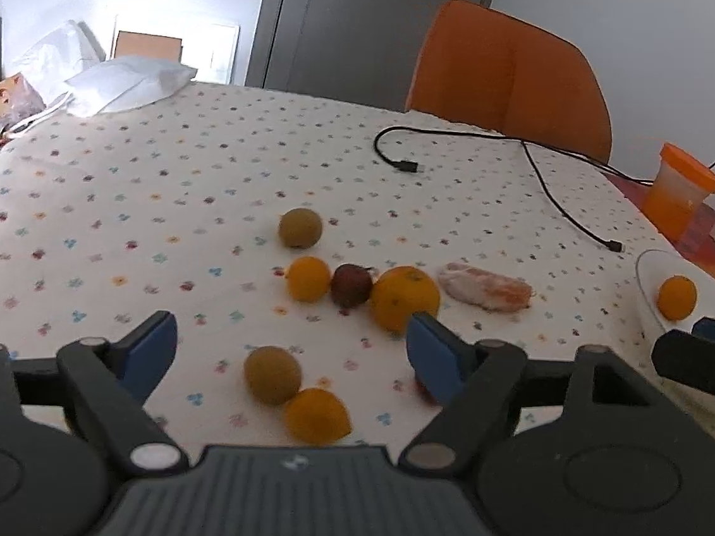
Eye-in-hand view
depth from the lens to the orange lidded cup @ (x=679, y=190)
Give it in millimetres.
Its depth is about 474 millimetres.
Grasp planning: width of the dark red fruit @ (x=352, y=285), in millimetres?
My estimate is 24 millimetres.
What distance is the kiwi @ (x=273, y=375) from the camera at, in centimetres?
It's about 19.7 centimetres away.
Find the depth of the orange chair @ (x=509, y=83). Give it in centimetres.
82.5 centimetres or so.
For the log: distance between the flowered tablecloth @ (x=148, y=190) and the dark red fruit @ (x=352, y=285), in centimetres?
Roughly 15.9 centimetres.
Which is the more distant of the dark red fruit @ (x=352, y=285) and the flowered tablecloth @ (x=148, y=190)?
That's the flowered tablecloth.
